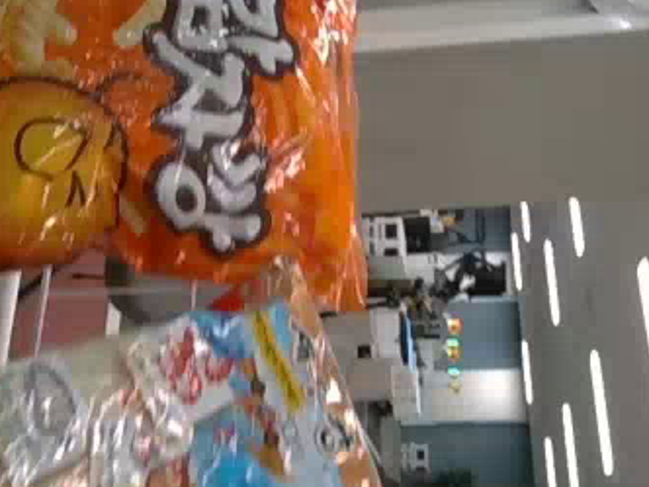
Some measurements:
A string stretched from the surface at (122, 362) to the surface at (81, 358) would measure 14 mm.
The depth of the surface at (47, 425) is 245 mm.
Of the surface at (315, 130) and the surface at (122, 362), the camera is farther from the surface at (315, 130).
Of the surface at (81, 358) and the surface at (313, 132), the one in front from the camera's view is the surface at (81, 358).
